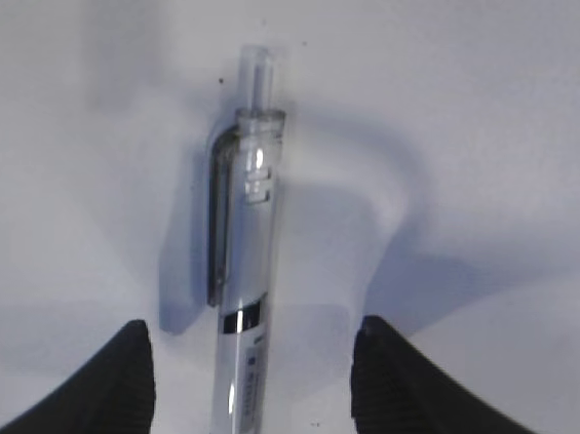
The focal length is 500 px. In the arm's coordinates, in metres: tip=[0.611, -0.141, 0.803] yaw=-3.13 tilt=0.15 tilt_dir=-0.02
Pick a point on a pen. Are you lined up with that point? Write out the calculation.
Pen: at (246, 309)
Where the gripper would land: (248, 332)
Offset right in the image ~ 0.000 m
Offset up in the image ~ 0.008 m
Image right, in the arm's axes = (cos(yaw), sin(yaw)) = (cos(-3.13), sin(-3.13)) = (-1.000, -0.012)
Image up, in the arm's axes = (-sin(yaw), cos(yaw)) = (0.012, -1.000)
Move = offset right * image right + offset up * image up = 0.000 * (-1.000, -0.012) + 0.008 * (0.012, -1.000) = (0.000, -0.008) m
New position = tip + move = (0.611, -0.141) + (0.000, -0.008) = (0.611, -0.149) m
Length of the move = sqrt(0.000**2 + (-0.008)**2) = 0.008 m
Lined up (within 0.02 m)? 0.008 < 0.02, so yes
